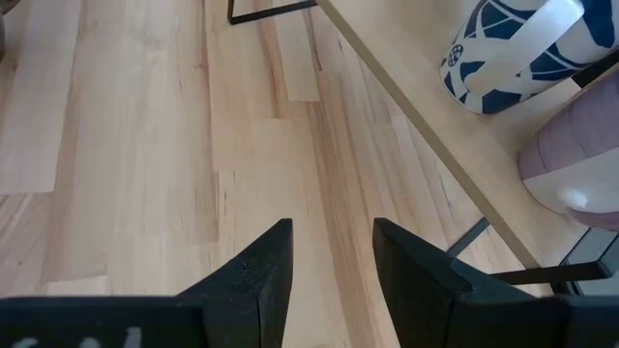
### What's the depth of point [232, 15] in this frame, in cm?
41.8 centimeters, roughly.

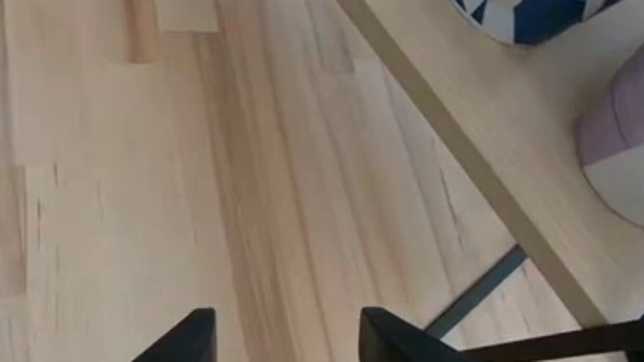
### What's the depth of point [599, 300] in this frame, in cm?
22.1 centimeters, roughly.

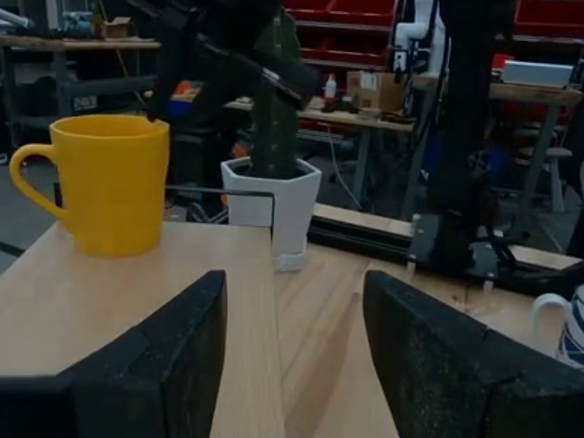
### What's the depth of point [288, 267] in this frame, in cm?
65.6 centimeters, roughly.

